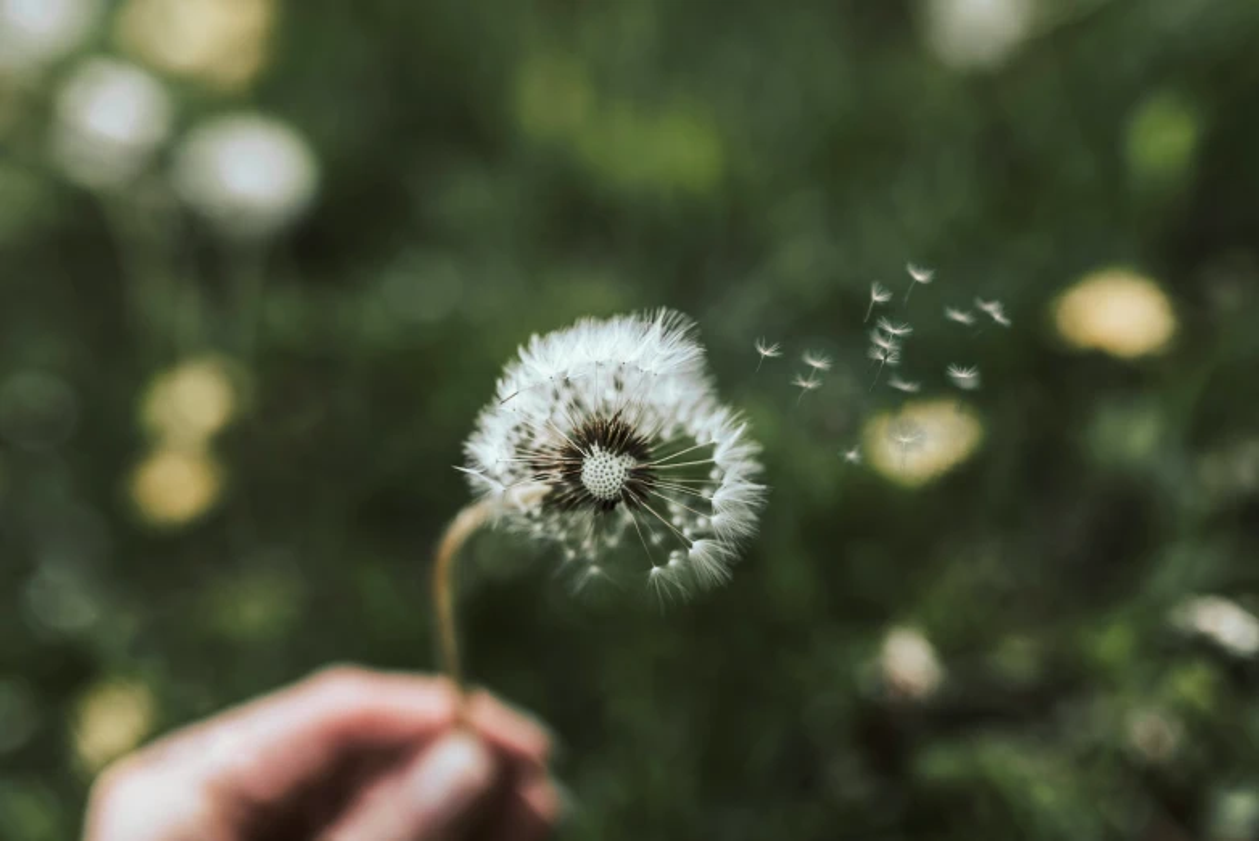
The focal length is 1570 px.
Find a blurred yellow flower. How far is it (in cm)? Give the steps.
Position in the image: (1116, 314)
Edges: (1055, 308), (1174, 321)
Size in the image = sqrt((1174 - 1055)**2 + (321 - 308)**2) = 120 px
Real size ~ 4.0 cm
Distance = focal length * real size / size in the image = 1570 * 4.0 / 120 = 52.3 cm
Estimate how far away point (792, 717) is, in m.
0.529
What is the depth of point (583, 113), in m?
0.735
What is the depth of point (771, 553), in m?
0.533
